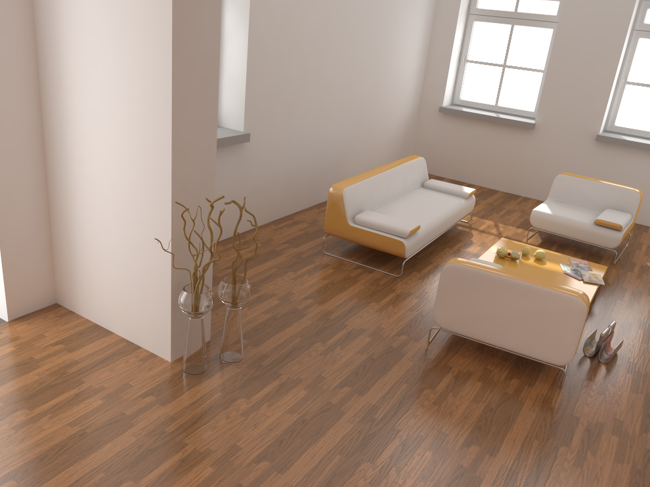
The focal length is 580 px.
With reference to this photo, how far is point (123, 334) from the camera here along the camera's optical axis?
12.3 feet

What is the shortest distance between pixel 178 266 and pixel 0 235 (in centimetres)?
119

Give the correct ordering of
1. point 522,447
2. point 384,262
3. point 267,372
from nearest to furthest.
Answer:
point 522,447 < point 267,372 < point 384,262

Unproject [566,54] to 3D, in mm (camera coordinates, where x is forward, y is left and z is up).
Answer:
(7316, -3029, 2372)

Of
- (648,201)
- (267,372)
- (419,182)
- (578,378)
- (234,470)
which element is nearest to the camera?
(234,470)

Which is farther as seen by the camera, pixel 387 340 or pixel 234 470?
pixel 387 340

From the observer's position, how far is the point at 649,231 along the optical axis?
7127mm

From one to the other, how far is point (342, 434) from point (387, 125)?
542 cm

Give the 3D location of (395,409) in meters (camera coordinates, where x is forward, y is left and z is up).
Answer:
(3.35, -0.41, -0.96)

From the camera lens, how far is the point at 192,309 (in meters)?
3.26

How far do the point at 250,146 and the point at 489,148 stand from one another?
406 centimetres

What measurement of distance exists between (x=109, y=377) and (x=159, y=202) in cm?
106

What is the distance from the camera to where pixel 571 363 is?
13.2ft

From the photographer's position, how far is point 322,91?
6.21 m

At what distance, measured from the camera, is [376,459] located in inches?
116

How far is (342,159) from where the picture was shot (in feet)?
23.0

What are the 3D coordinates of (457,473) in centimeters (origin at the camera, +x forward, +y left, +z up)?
(292, -67, -116)

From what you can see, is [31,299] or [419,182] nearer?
[31,299]

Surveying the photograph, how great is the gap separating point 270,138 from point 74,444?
3.54 metres

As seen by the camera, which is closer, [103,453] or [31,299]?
[103,453]

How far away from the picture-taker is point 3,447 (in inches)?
109

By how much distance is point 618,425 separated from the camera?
11.2 feet

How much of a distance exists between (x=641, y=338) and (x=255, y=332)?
2.95 m
